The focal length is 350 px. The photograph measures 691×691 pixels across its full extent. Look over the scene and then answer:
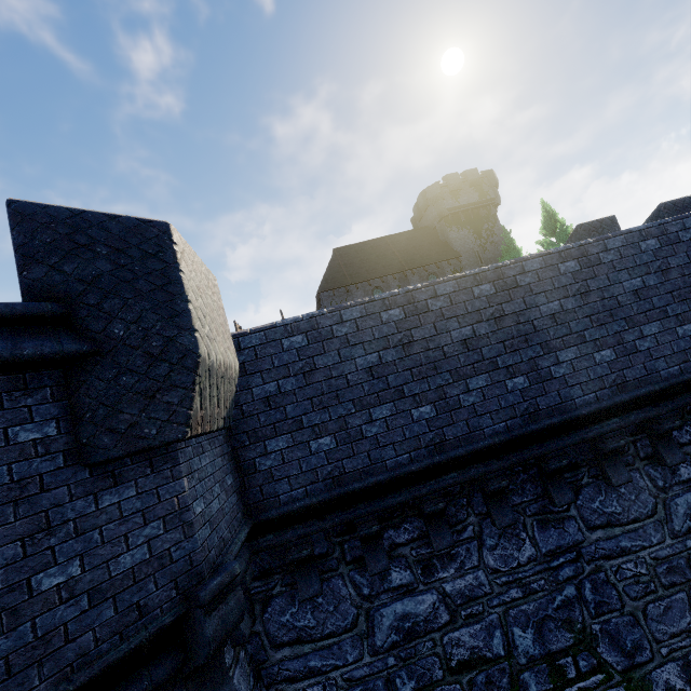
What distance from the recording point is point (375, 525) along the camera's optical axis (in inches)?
190

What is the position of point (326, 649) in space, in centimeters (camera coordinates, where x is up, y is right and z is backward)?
(-426, -27, -485)

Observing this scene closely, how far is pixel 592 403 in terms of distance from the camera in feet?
17.1

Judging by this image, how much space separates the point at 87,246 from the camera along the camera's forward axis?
9.19 feet

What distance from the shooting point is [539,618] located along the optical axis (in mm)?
5133

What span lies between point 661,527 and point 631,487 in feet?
2.44

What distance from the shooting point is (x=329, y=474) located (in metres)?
4.75

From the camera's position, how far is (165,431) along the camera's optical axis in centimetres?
262

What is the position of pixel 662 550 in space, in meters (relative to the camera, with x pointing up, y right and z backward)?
(-3.22, 4.98, -5.43)

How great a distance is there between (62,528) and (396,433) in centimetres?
369

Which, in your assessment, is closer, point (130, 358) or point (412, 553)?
point (130, 358)

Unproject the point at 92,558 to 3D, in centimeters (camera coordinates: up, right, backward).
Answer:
(-150, -178, -243)

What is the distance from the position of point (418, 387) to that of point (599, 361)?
9.49 ft

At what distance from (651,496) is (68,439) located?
7.78 metres

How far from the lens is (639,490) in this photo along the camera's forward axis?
219 inches

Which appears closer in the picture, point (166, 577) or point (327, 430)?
point (166, 577)

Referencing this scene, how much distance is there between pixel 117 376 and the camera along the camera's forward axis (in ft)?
8.71

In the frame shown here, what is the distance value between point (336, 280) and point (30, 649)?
33.9 m

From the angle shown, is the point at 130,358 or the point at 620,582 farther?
the point at 620,582

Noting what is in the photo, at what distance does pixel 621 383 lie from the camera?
5.29 meters

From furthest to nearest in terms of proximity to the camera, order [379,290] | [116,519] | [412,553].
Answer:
[379,290], [412,553], [116,519]

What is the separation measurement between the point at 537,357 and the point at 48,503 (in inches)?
228

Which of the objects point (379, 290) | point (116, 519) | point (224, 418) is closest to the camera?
point (116, 519)
